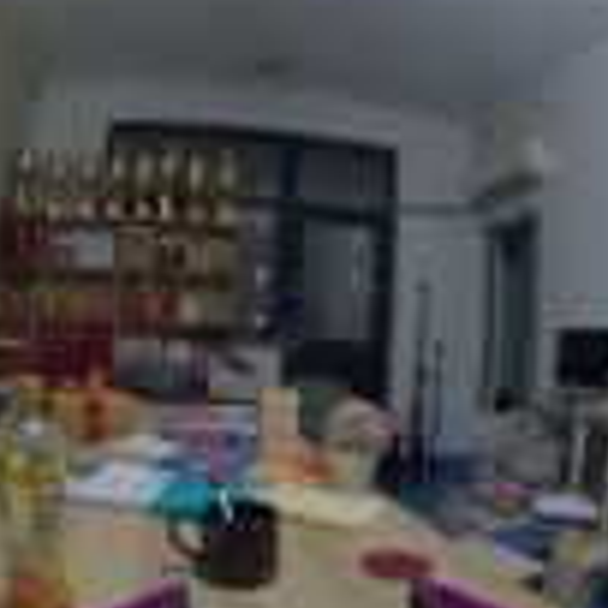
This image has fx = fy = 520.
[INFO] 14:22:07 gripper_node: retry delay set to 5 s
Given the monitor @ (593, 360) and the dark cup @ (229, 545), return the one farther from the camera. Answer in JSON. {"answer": "monitor"}
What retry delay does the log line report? 5 s
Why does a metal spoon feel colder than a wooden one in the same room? Metal conducts heat away from your hand faster than wood does.
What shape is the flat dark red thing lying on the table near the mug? Round
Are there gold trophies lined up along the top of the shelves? Yes, a whole row
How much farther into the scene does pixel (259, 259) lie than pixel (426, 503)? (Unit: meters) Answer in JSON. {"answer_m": 0.84}
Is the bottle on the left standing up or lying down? Standing upright
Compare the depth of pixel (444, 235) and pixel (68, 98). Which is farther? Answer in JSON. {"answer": "pixel (444, 235)"}
